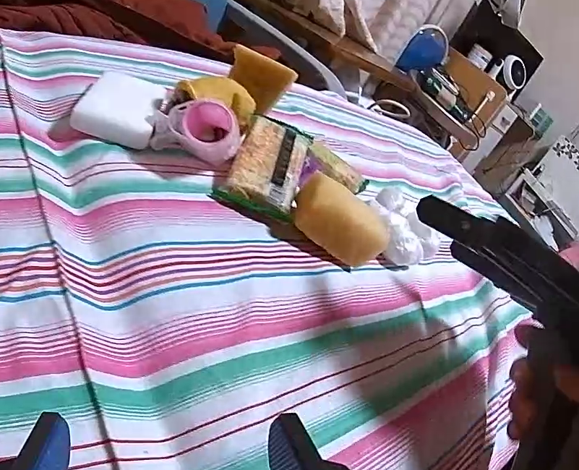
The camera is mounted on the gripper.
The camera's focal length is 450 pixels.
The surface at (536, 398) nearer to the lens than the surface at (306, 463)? nope
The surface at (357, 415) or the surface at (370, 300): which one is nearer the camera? That would be the surface at (357, 415).
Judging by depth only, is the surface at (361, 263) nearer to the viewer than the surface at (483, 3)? yep
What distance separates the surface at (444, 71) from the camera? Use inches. Looks like 87 inches.
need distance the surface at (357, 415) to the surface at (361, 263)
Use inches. Straight line: 5 inches.
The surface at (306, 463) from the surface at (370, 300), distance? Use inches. Best guess: 9 inches.
